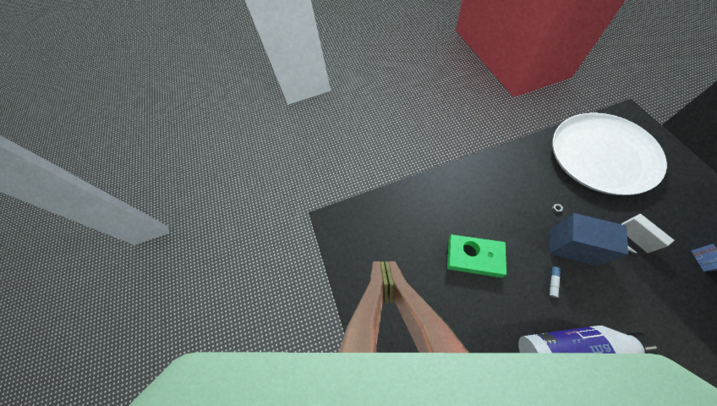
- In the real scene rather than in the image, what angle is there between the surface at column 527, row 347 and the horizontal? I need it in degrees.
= 90
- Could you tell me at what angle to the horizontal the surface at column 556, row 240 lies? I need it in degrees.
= 90
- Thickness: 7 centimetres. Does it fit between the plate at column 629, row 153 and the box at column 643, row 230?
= no
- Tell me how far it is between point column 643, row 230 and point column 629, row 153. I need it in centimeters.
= 17
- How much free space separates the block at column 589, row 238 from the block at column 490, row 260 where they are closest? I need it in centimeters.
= 7
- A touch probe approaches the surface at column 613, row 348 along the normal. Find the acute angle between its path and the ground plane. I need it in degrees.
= 81
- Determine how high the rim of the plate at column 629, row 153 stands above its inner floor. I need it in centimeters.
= 2
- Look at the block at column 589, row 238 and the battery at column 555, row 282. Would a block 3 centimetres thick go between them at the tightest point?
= no
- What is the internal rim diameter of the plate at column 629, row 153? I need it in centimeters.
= 17
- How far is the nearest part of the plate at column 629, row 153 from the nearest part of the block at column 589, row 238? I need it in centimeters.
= 8
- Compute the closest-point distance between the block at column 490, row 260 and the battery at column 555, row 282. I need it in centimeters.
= 7
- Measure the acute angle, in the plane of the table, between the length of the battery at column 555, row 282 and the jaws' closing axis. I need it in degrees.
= 69
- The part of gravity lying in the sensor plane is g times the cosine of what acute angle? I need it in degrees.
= 63
